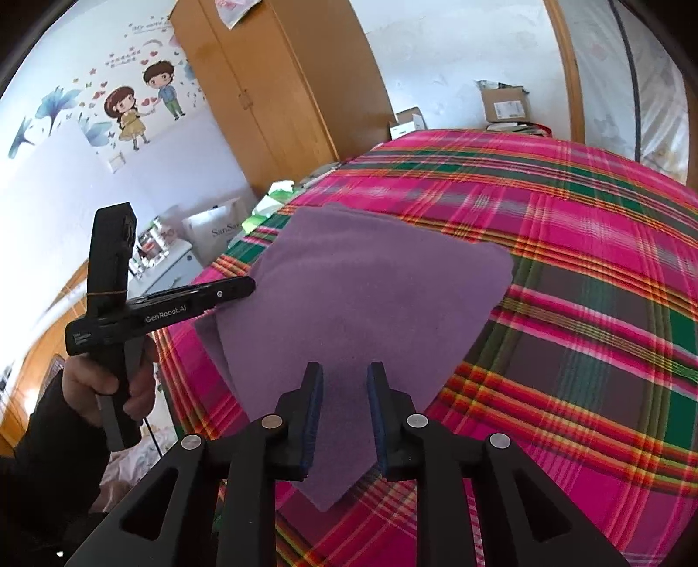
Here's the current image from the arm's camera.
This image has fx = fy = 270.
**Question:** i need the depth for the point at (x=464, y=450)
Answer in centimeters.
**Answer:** 6.6 cm or so.

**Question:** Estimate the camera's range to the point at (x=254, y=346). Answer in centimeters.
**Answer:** Its depth is about 18.9 cm.

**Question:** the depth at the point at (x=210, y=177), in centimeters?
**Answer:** It's 138.3 cm away.

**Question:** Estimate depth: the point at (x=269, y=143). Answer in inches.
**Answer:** The camera is 46.4 in from the point at (x=269, y=143).

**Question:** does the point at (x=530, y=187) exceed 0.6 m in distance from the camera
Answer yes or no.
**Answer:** no

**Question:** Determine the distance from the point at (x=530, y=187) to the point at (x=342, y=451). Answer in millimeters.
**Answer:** It's about 348 mm.

